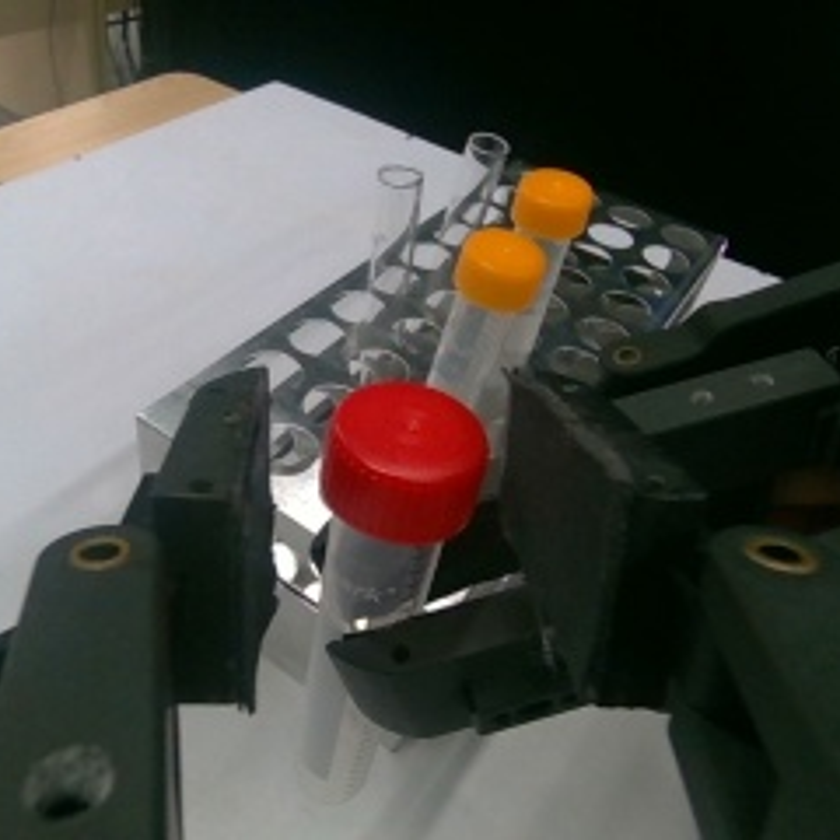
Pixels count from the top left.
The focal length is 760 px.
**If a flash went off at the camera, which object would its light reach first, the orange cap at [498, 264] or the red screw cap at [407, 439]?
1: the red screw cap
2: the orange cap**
1

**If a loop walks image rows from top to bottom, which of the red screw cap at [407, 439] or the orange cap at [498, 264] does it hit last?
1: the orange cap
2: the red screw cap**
2

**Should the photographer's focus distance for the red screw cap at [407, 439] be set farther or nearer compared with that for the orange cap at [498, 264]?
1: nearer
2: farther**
1

